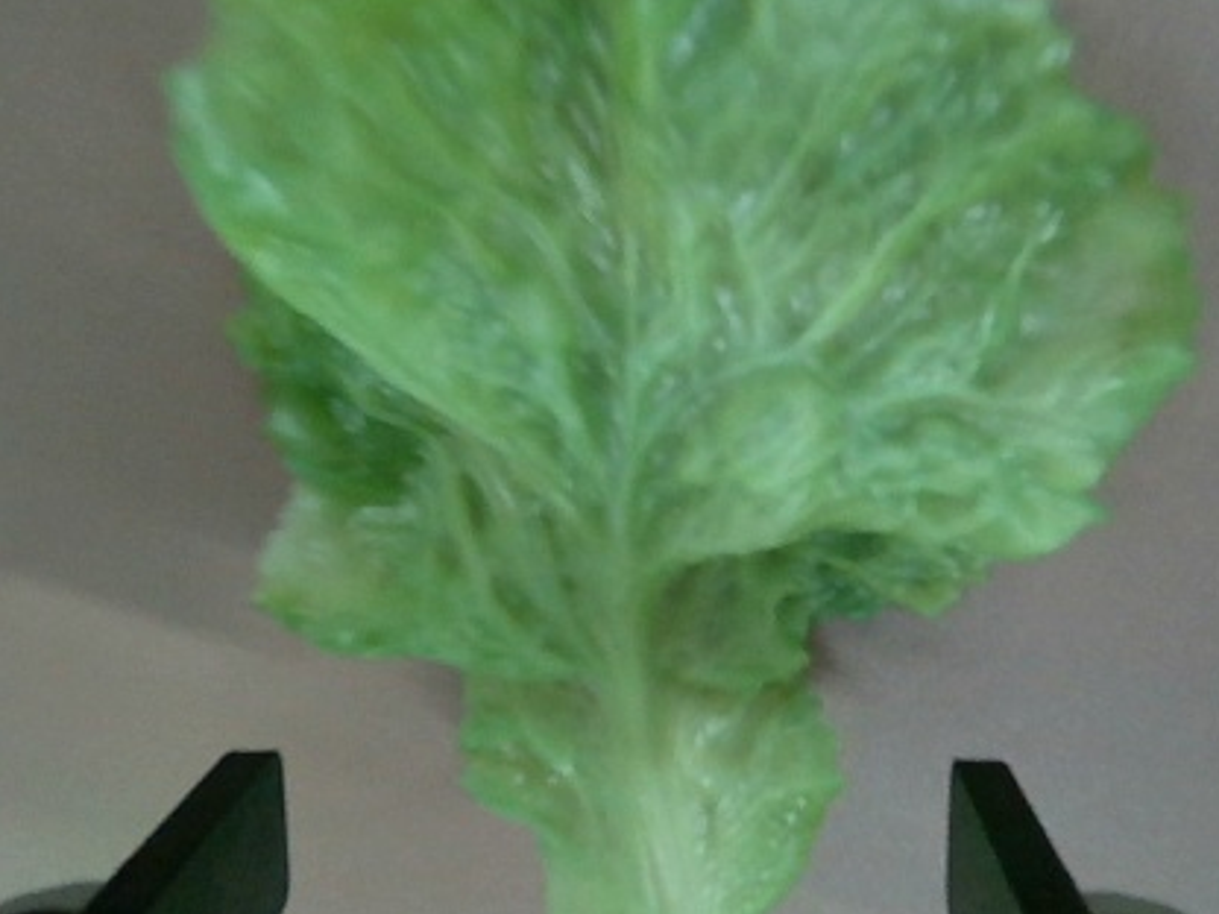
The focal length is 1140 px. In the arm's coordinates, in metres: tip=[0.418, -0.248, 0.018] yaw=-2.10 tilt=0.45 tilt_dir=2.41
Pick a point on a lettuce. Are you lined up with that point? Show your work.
Lettuce: pixel (725, 294)
Going straight down, the gripper lands at: (627, 783)
Offset right in the image ~ 0.013 m
Offset up in the image ~ 0.077 m
Image right, in the arm's axes = (cos(yaw), sin(yaw)) = (cos(-2.10), sin(-2.10)) = (-0.505, -0.863)
Image up, in the arm's axes = (-sin(yaw), cos(yaw)) = (0.863, -0.505)
Move = offset right * image right + offset up * image up = 0.013 * (-0.505, -0.863) + 0.077 * (0.863, -0.505) = (0.060, -0.050) m
Target = tip + move = (0.418, -0.248) + (0.060, -0.050) = (0.478, -0.298) m
Distance to move = sqrt(0.060**2 + (-0.050)**2) = 0.078 m
Lined up (within 0.02 m)? 0.078 >= 0.02, so no
